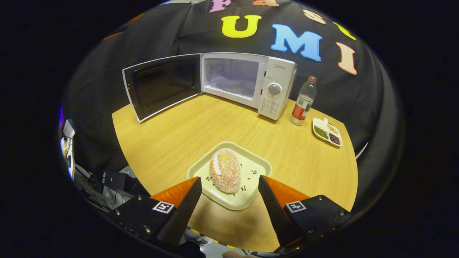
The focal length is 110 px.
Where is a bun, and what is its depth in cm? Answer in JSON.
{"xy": [225, 170], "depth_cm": 19.5}
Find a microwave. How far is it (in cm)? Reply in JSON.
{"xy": [275, 76], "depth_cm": 28.6}
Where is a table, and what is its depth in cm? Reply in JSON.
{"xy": [172, 143], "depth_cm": 28.7}
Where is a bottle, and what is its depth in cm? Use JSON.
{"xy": [303, 102], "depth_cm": 33.8}
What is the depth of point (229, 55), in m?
0.33
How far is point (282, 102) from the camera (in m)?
0.33
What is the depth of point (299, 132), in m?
0.36
